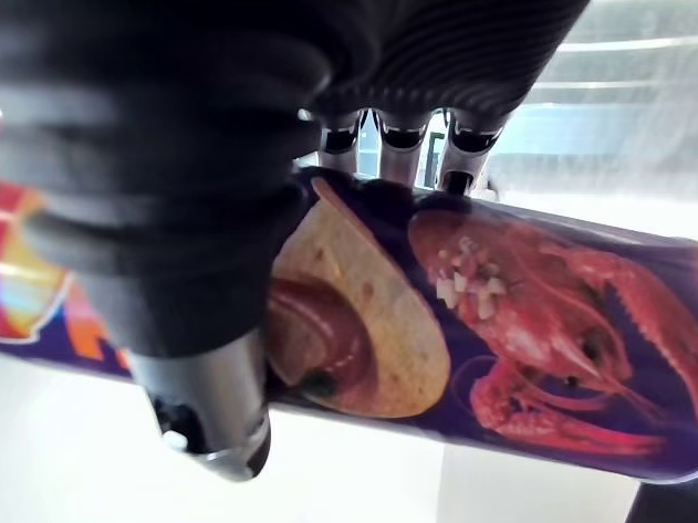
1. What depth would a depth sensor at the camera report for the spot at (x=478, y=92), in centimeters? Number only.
7.3
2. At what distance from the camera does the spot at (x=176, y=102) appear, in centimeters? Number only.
4.2
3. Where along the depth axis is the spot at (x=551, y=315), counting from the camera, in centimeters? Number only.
8.6
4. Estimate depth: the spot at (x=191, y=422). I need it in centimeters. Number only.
6.6
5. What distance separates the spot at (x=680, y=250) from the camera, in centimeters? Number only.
9.1
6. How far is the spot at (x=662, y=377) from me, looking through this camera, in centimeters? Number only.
8.5
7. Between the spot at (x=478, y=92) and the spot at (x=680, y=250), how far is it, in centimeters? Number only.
7.2
